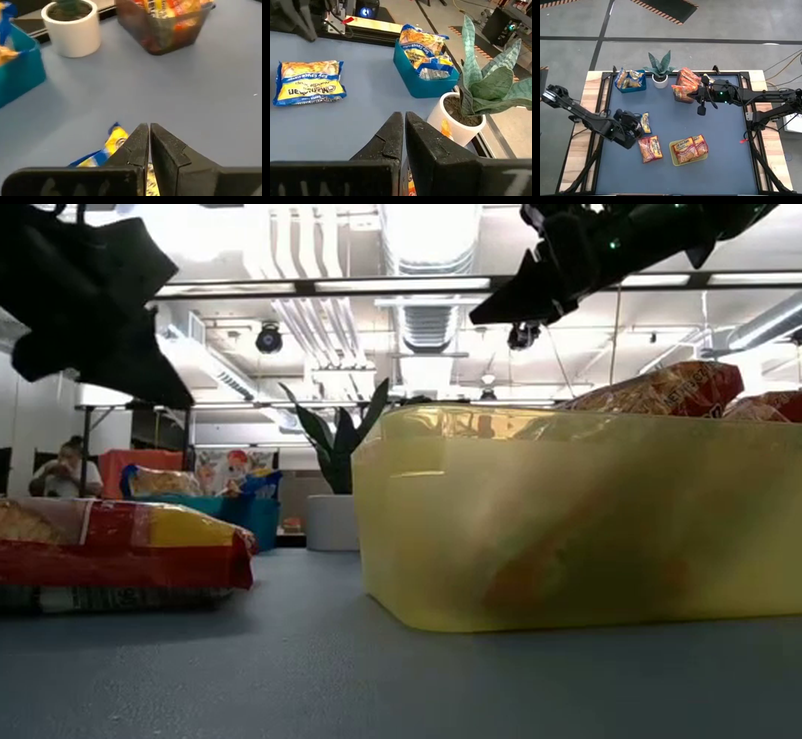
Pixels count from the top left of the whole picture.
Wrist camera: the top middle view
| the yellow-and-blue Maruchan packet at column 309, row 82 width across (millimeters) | 122 |
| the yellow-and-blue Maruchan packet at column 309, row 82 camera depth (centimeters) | 39 |
